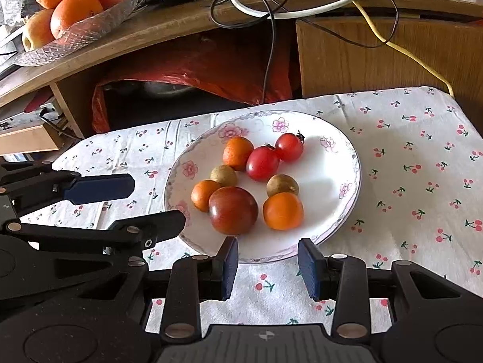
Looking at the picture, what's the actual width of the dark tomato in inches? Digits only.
1.6
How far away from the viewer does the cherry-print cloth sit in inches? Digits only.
11.2
